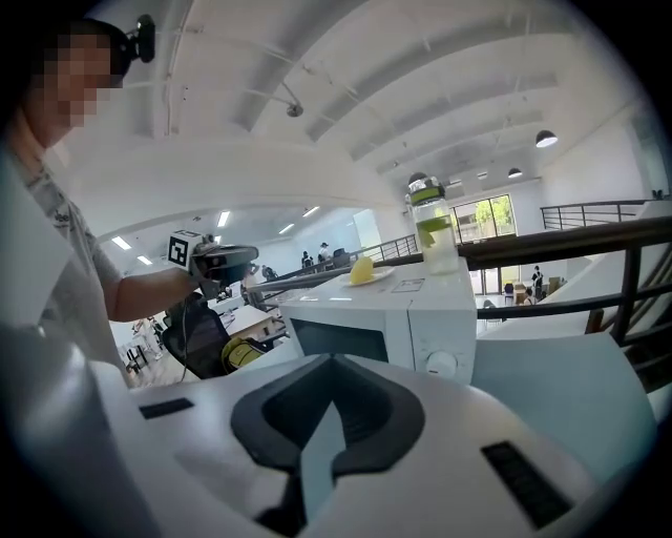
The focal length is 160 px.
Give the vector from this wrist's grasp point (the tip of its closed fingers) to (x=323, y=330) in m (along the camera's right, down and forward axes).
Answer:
(-0.018, 0.061, 0.209)

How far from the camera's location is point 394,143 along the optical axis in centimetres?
336.1

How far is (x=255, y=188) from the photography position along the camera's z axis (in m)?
2.112

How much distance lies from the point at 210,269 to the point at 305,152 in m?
3.626

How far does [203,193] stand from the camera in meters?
1.583

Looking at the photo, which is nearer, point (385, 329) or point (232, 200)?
point (385, 329)

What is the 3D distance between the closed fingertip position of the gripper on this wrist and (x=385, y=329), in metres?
0.133

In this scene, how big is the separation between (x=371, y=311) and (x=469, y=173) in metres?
6.978

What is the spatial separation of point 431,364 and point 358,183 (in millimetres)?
4752

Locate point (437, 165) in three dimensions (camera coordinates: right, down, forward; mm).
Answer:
(3667, -3968, 4520)

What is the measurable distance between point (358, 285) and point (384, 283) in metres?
0.063

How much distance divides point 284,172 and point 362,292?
3.015 metres

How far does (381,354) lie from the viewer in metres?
0.233

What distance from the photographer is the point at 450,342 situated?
0.156m

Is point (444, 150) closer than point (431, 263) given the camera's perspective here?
No

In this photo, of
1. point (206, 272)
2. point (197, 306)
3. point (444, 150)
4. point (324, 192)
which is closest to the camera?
point (206, 272)

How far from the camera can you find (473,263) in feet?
1.271

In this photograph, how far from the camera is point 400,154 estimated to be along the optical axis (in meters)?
4.042

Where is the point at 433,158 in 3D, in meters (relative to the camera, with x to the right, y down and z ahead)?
(3.266, -3.935, 4.154)

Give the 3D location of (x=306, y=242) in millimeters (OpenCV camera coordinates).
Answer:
(-1184, -1273, 6084)

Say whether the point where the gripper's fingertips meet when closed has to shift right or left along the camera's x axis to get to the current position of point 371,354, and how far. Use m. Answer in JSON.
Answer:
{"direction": "right", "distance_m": 0.066}

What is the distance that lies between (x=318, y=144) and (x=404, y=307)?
4.104 m

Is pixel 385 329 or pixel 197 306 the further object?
pixel 197 306

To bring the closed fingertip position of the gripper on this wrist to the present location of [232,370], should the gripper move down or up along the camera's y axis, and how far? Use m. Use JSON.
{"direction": "down", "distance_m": 0.501}

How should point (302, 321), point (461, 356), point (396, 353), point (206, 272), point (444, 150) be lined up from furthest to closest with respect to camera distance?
point (444, 150) > point (302, 321) > point (206, 272) > point (396, 353) > point (461, 356)

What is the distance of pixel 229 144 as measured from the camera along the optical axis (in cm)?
177.1

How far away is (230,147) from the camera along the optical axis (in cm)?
178.7
